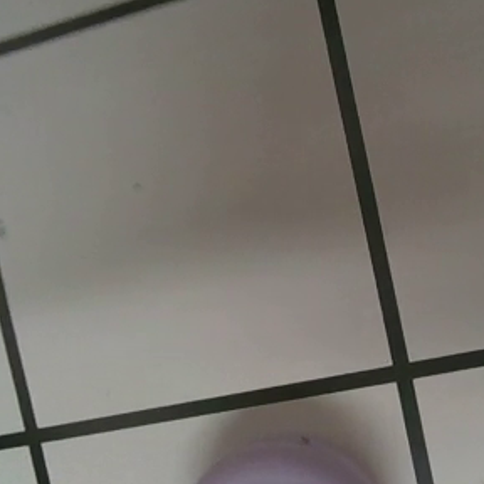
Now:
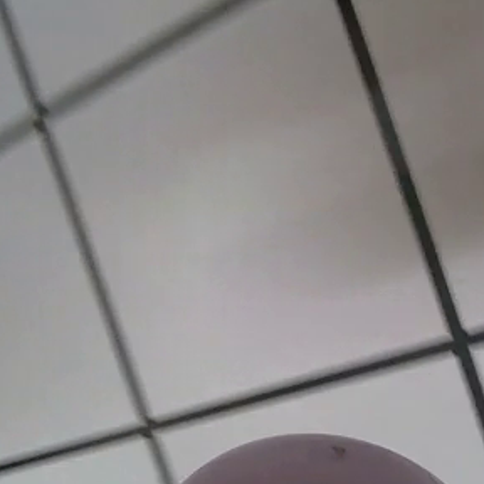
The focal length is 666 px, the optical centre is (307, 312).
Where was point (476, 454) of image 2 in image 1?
[319, 73]
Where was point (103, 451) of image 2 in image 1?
out of view
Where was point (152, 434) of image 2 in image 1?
out of view
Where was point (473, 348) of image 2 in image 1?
out of view
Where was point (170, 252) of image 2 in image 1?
out of view
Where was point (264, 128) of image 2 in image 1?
out of view
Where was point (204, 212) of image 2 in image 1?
out of view
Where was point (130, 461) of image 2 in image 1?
out of view
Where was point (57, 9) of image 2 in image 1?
out of view
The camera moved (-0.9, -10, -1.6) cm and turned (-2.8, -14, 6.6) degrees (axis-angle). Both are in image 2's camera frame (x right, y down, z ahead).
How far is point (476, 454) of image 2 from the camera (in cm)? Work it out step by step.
Same point in image 1: (319, 73)
Lens distortion: small
With the camera's turn undone = (319, 73) rotated by (2.8, 14, -6.6) degrees = (456, 18)
Disparity in y = 18 - 454 = -436 px
Pixels from centre = 18 - 312 = -294 px
Depth = (focal length * move down - pixels from centre * move ahead) / disparity = (666 * (-10) - (-294) * (-1.6)) / (-436) = (-6660 - 470.4) / (-436) = -7130.4 / (-436) = 16.4 cm
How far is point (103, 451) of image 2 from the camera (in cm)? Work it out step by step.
Same point in image 1: out of view, so can't triangulate
Depth by eye ~ 21.3 cm
